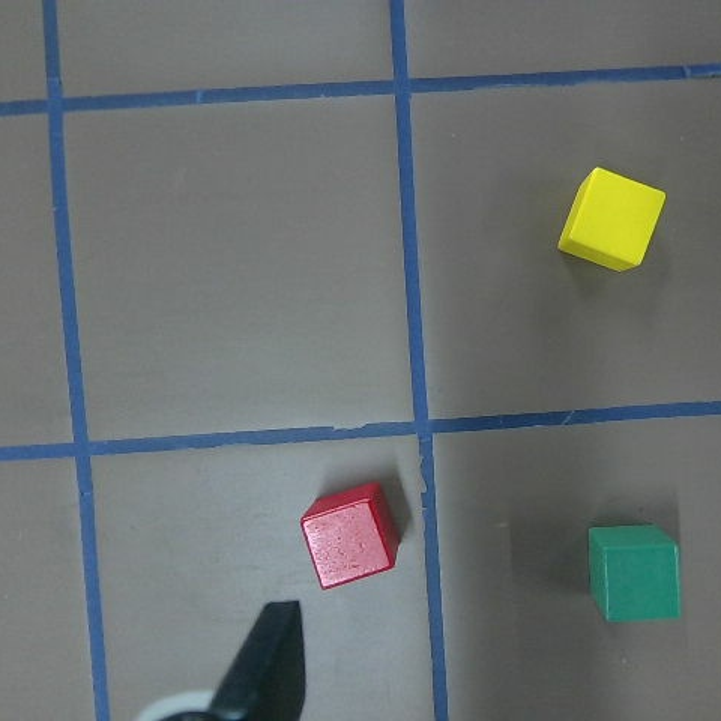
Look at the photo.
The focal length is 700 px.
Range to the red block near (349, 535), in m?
0.442 m
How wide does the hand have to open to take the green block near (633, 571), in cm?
6.1 cm
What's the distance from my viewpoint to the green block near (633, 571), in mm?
450 mm
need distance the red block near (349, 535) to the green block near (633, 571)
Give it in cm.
18.4 cm
